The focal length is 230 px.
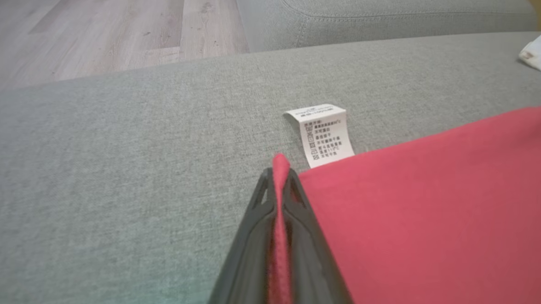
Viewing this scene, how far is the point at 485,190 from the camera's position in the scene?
0.354 ft

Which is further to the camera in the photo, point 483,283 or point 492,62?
point 492,62

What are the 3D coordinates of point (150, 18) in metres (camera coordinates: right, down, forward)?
(-0.580, -0.645, 1.096)

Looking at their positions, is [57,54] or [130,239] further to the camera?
[57,54]

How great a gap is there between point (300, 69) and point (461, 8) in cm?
41.0

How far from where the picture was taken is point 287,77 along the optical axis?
17.4 centimetres

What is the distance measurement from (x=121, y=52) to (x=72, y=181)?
3.340ft

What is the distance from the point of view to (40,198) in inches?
4.49

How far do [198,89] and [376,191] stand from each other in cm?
13.9

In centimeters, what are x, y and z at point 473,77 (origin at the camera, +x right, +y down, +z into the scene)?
(15.9, -5.8, 16.6)

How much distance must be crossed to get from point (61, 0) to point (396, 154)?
1934 millimetres

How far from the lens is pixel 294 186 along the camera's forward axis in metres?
0.095

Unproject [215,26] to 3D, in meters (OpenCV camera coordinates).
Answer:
(-0.252, -0.574, 1.038)

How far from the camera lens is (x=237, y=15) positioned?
3.568 feet

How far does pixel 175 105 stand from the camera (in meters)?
0.157

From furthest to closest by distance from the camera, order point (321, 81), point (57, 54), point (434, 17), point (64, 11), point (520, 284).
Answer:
point (64, 11) → point (57, 54) → point (434, 17) → point (321, 81) → point (520, 284)

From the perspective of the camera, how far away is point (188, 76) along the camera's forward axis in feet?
0.599

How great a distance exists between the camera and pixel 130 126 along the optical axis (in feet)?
0.478

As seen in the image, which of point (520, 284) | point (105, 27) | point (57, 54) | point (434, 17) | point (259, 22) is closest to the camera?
point (520, 284)

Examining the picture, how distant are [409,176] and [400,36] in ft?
1.194

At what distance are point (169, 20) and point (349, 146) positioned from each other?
1.261m

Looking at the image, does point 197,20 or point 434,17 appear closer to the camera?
point 434,17

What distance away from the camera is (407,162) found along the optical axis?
0.118 m
